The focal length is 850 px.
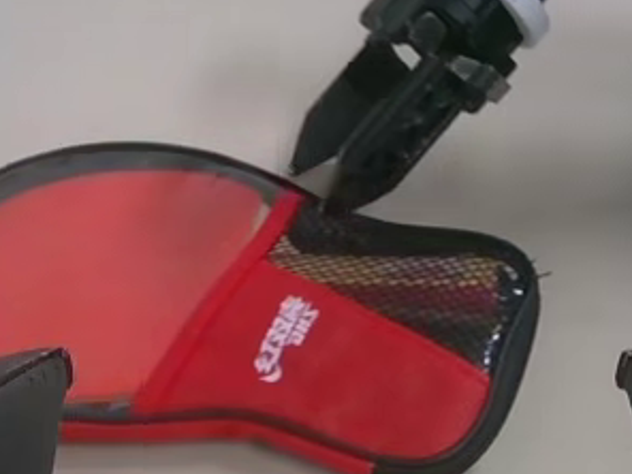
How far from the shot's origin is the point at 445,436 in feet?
0.89

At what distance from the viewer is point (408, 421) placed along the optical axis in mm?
275

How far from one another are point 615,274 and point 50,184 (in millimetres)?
254

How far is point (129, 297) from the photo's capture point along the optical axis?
337mm

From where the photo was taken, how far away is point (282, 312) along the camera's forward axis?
0.31 metres

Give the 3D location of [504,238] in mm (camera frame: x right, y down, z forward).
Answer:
(80, 1, 362)

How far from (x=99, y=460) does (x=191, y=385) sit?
43mm

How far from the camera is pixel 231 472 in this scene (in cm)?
28.5

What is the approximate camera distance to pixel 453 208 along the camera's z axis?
0.38 m

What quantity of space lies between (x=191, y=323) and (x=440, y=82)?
0.14 m

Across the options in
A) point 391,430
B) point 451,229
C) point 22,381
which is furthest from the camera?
point 451,229

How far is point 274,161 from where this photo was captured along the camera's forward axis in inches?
16.36

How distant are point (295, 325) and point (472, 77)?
0.12 metres

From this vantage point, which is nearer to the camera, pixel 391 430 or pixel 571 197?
pixel 391 430

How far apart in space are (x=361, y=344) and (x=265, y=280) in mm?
54

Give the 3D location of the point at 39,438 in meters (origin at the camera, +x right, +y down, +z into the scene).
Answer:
(-0.031, 0.022, 0.090)

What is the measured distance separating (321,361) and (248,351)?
28mm

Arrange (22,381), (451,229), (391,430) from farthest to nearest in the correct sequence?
(451,229) → (391,430) → (22,381)

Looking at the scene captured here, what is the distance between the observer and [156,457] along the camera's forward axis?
0.29 m

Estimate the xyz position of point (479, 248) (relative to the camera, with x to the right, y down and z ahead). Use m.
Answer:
(0.064, 0.005, 0.336)

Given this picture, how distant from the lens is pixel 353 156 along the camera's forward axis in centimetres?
35.3

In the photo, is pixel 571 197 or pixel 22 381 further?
pixel 571 197

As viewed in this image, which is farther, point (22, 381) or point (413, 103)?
point (413, 103)
